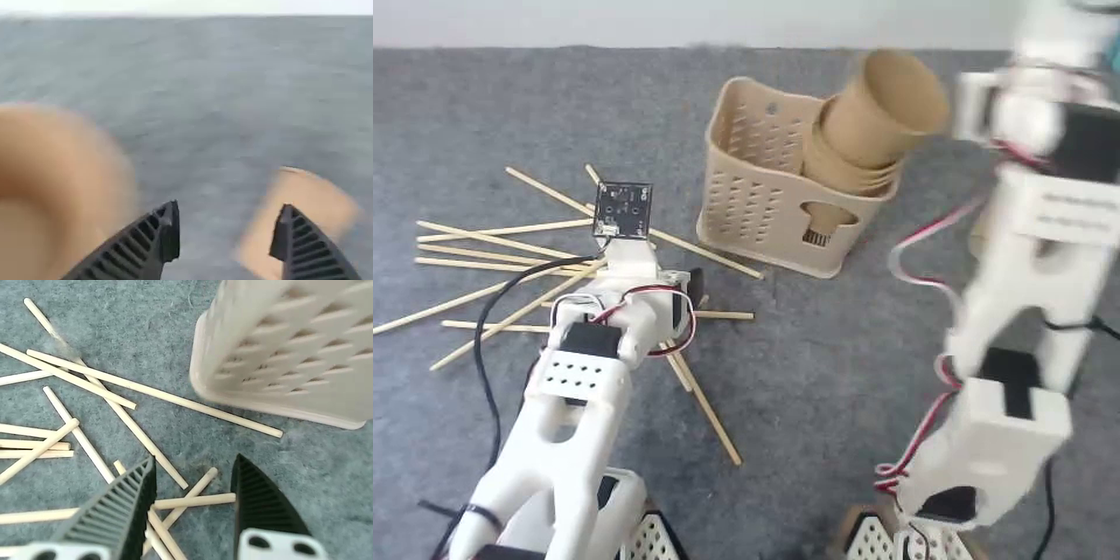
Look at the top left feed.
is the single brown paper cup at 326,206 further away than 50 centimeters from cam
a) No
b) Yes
a)
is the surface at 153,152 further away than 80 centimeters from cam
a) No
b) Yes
a)
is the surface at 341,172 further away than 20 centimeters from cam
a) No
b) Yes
b)
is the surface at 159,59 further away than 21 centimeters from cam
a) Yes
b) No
a)
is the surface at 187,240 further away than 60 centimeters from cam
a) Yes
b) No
b)
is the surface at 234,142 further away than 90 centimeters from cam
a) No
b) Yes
a)
